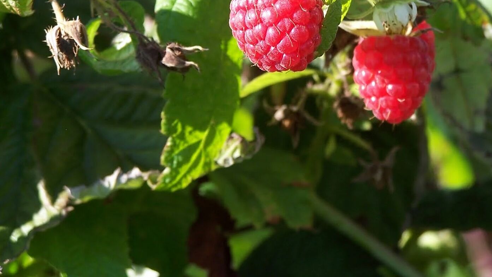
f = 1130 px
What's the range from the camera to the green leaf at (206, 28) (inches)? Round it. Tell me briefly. It's 10 inches away.
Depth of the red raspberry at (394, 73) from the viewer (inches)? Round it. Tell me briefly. About 10 inches.
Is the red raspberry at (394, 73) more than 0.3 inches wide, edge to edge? yes
